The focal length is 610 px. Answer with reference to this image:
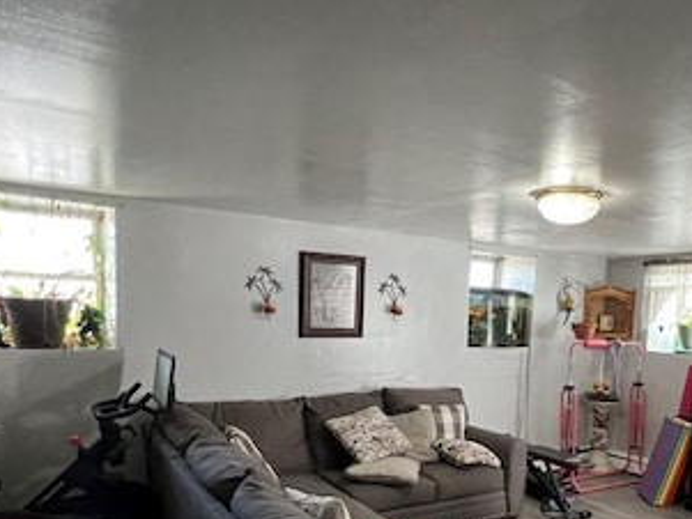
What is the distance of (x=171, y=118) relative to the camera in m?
2.38

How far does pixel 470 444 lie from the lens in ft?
13.7

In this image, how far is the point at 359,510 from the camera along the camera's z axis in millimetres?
3086

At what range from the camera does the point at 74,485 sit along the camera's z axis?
3.45 metres

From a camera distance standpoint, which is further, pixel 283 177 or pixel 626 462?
pixel 626 462

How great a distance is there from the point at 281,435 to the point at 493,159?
96.4 inches

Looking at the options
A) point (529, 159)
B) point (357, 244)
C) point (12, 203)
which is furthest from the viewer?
point (357, 244)

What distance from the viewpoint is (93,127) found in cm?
257

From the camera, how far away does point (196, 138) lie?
264 centimetres

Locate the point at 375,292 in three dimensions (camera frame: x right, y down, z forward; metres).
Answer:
(0.28, 0.30, 4.99)

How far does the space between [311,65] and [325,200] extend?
2.04m

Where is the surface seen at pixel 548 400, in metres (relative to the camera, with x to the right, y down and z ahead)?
(2.10, 1.46, 5.87)

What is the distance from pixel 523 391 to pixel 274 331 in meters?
2.64

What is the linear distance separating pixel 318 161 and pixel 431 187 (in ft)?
2.11

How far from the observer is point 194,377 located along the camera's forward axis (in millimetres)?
4338

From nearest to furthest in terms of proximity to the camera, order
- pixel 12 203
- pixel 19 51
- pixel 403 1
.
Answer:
1. pixel 403 1
2. pixel 19 51
3. pixel 12 203

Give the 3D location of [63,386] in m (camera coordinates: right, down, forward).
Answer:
(-1.64, 0.81, 3.95)

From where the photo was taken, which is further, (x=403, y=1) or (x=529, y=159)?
(x=529, y=159)

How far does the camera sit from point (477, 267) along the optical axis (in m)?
5.70

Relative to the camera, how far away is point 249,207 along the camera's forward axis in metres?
4.25

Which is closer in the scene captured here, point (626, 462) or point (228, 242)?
point (228, 242)

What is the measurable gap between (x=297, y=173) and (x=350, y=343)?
2043 mm

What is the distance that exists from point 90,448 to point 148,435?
31 cm
